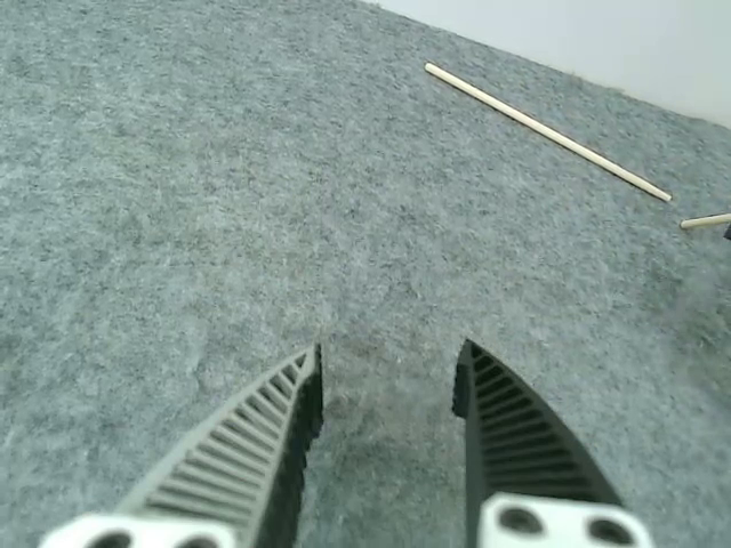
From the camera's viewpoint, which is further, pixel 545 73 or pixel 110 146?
pixel 545 73

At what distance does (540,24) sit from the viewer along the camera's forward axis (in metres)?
0.41

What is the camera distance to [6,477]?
15.9cm

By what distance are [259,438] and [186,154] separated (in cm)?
19.5

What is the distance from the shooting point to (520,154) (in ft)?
1.13

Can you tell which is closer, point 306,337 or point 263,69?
point 306,337

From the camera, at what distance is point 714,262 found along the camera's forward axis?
1.103 feet

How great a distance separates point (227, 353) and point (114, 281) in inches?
2.10

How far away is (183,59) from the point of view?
0.30 meters

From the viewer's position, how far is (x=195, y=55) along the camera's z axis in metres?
0.30

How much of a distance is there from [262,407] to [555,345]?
7.40 inches

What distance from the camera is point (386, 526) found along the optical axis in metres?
0.18

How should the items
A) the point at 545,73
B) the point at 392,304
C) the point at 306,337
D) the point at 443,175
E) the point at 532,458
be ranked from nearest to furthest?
the point at 532,458, the point at 306,337, the point at 392,304, the point at 443,175, the point at 545,73

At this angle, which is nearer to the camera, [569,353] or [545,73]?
[569,353]

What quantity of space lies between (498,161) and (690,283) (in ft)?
0.45

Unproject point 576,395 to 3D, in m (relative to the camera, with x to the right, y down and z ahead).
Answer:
(0.099, 0.056, 0.240)

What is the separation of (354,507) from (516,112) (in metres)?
0.29

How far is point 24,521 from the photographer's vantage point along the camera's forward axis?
15.4 cm

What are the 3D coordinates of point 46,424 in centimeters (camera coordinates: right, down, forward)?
(-10.5, 4.9, 17.0)

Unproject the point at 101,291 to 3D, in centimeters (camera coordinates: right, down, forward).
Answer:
(-10.2, 0.7, 20.1)

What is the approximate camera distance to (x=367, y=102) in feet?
1.07

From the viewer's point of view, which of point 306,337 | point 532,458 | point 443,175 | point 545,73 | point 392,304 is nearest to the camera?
point 532,458

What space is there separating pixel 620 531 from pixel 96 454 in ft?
0.52
